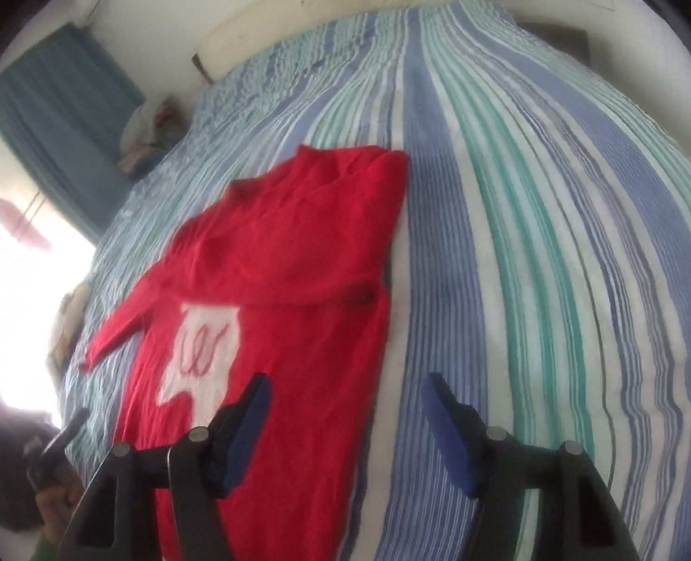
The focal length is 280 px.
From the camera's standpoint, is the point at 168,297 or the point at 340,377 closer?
the point at 340,377

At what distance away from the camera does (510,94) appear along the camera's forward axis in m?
0.260

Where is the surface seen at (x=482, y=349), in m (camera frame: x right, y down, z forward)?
(0.080, 0.039, 0.150)

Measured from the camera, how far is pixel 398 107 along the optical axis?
344mm

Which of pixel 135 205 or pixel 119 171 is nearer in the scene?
pixel 135 205

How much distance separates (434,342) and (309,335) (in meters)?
0.087

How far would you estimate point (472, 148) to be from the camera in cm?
23.6

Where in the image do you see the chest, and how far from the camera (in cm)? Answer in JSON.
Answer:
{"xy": [304, 245], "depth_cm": 25.3}

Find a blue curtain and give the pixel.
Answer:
[59, 121]

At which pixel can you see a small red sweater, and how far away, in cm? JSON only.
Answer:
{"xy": [276, 282], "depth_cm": 24.6}

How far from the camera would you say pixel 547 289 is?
5.81 inches

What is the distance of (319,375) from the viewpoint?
178 millimetres

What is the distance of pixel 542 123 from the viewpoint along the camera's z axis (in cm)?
21.1

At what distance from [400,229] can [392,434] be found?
157mm

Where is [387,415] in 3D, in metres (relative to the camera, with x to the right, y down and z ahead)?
(0.025, 0.079, 0.152)

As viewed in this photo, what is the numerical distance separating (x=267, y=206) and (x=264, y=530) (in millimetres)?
326

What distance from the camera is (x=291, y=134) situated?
1.447 ft

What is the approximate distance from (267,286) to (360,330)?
106 mm

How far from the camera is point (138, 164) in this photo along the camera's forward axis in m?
1.557

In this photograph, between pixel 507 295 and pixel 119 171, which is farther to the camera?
pixel 119 171
